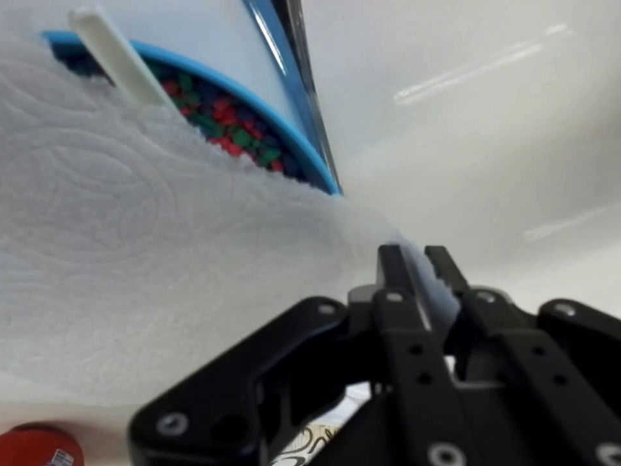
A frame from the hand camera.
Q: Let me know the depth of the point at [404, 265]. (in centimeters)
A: 15.4 cm
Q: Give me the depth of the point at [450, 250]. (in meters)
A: 0.287 m
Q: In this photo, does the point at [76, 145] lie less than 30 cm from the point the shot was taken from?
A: yes
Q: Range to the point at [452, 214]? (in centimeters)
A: 26.9 cm
